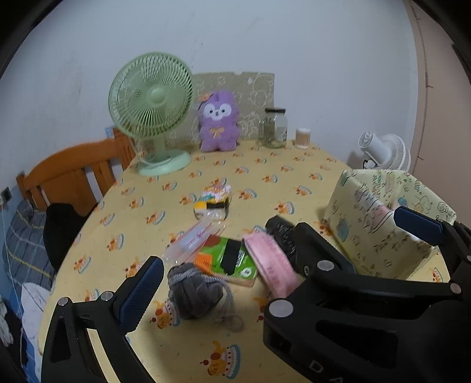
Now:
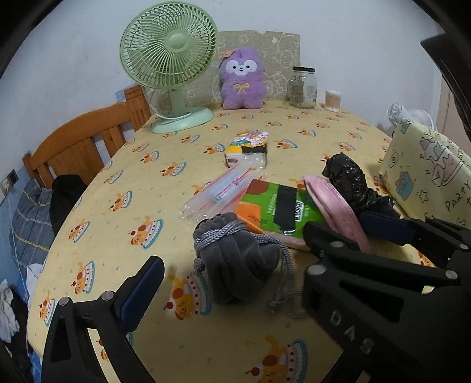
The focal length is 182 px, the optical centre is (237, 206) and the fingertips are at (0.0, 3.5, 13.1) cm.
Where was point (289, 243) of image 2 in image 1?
[230, 280]
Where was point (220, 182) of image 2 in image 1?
[188, 235]
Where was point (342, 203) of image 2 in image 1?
[272, 254]
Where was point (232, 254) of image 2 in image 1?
[189, 289]
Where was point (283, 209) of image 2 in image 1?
[228, 257]
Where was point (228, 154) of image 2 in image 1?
[196, 209]
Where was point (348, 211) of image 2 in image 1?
[277, 260]
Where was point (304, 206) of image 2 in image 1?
[244, 255]
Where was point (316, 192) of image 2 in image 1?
[250, 247]
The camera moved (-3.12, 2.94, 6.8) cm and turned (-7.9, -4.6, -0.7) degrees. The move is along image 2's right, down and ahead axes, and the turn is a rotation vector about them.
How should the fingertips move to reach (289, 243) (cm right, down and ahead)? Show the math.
In image 1: (230, 280)
Lens distortion: small
Corrected for the turn = (230, 280) rotated by (7.9, 4.6, 0.7) degrees = (244, 252)
Shift in x = 244 - 289 = -45 px
Pixels from centre = 244 - 237 = 7 px
Depth = (focal length · move right - pixels from centre · move ahead) / shift = (182 · (-3.12) - 7 · 6.8) / (-45) = (-567.84 - 47.6) / (-45) = -615.44 / (-45) = 13.7 cm
Right of the camera ≈ 4.1 cm
Down from the camera ≈ 2.9 cm
From the fingertips = (right, down, depth) - fingertips = (4.1, 2.9, 13.7) - (0.0, 3.5, 13.1) = (4.1, -0.6, 0.6) cm
Between the fingers? maybe
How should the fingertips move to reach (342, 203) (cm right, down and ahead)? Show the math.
In image 1: (272, 254)
Lens distortion: too large to triangulate
Estimated depth ≈ 13.2 cm
Right of the camera ≈ 8.6 cm
Down from the camera ≈ -0.2 cm
From the fingertips = (right, down, depth) - fingertips = (8.6, -0.2, 13.2) - (0.0, 3.5, 13.1) = (8.6, -3.7, 0.1) cm
Between the fingers? no
